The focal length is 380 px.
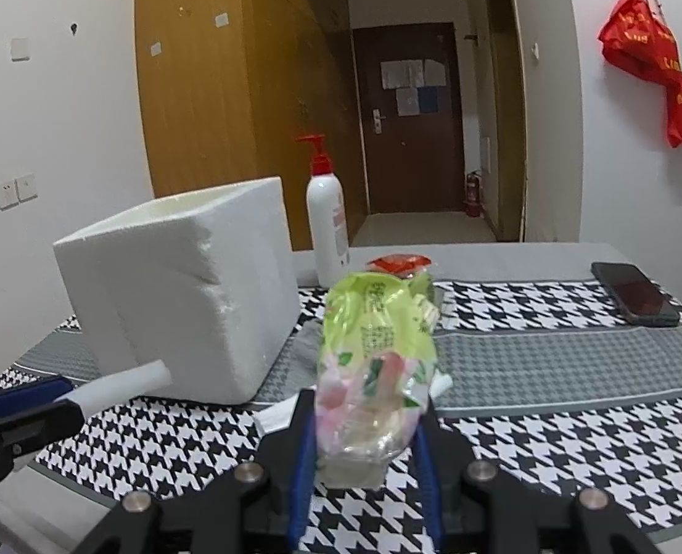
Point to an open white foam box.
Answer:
[182, 308]

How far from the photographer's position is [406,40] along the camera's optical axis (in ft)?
10.504

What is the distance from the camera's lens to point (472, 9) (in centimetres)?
271.3

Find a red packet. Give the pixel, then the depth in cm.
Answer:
(398,264), 47.8 cm

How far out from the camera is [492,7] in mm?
2027

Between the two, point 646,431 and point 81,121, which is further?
point 81,121

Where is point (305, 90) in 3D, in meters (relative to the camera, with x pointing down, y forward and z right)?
(-1.097, 2.033, -0.219)

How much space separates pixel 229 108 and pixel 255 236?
4.348 feet

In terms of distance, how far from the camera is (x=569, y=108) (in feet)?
3.721

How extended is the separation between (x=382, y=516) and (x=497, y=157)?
112.01 inches

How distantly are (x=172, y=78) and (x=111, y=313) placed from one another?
1.532 meters

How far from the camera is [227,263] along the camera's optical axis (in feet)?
0.867

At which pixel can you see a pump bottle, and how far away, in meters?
(326, 218), 0.454 meters

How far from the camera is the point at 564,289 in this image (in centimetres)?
40.5

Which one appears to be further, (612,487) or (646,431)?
(646,431)

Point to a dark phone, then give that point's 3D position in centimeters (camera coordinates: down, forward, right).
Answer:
(636, 292), at (1.2, 34.4, 34.4)

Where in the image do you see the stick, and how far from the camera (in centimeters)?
(129, 383), 15.1 centimeters

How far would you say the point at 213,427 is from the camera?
26.8 centimetres

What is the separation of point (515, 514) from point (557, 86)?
164.9 cm

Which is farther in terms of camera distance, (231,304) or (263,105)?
(263,105)

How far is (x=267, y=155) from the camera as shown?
1560 millimetres

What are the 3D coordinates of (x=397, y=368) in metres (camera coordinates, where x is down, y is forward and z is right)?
(0.026, 0.103, 0.016)
